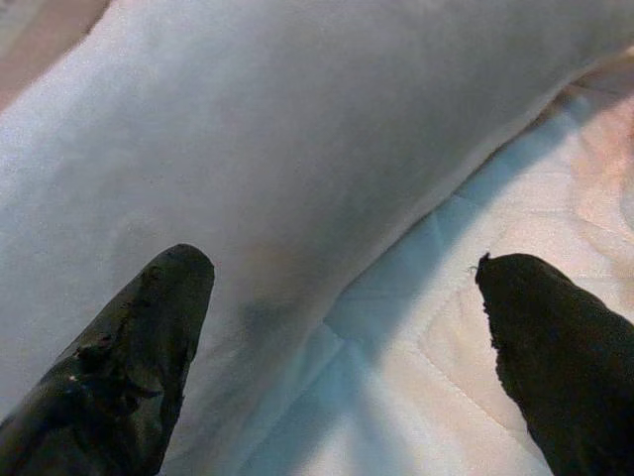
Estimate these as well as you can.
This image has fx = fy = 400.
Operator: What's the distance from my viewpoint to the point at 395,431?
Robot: About 18.7 cm.
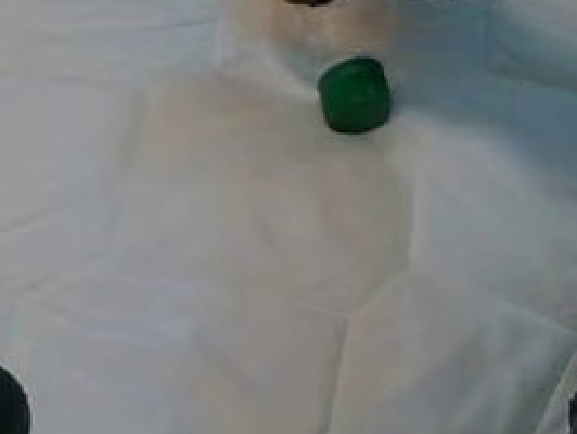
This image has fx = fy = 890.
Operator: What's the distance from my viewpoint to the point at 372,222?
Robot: About 34.8 cm.
